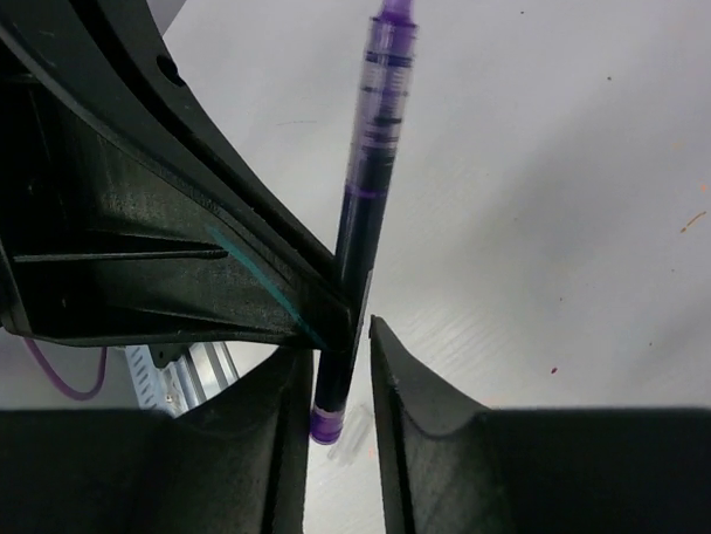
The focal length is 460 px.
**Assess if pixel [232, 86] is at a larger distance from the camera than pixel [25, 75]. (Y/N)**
Y.

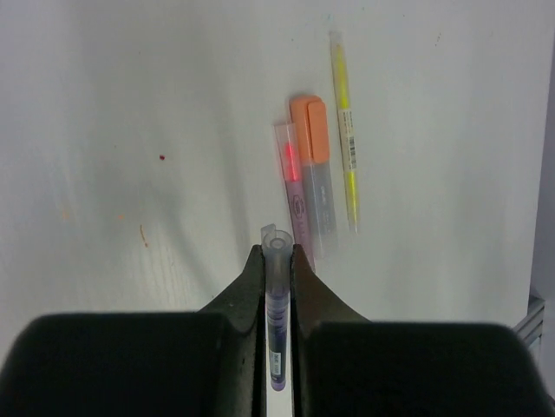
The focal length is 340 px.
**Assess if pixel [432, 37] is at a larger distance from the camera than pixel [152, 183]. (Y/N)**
Y.

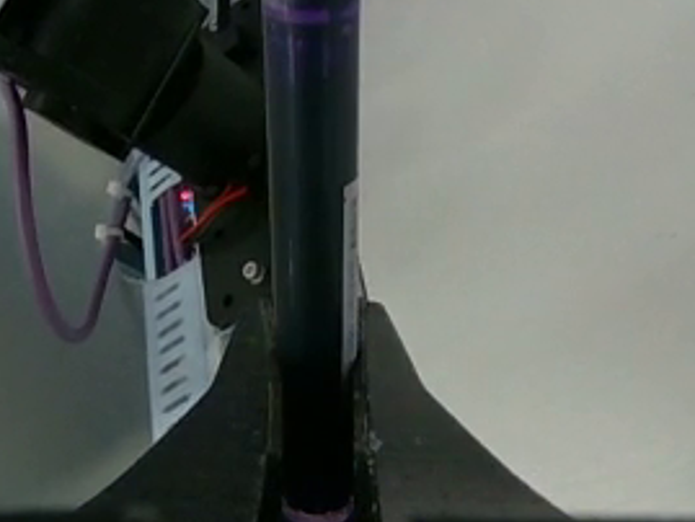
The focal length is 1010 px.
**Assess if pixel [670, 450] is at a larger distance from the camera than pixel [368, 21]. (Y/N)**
N.

